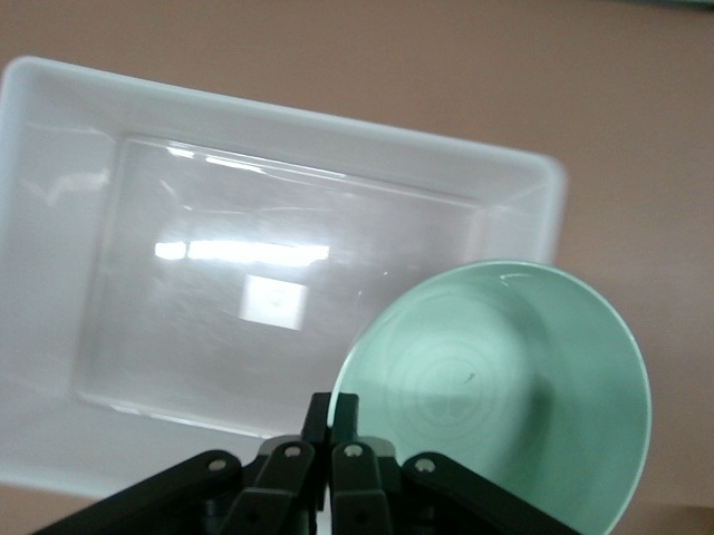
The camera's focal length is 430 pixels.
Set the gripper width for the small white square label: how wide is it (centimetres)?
4.7 cm
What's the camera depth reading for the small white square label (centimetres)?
34.1 cm
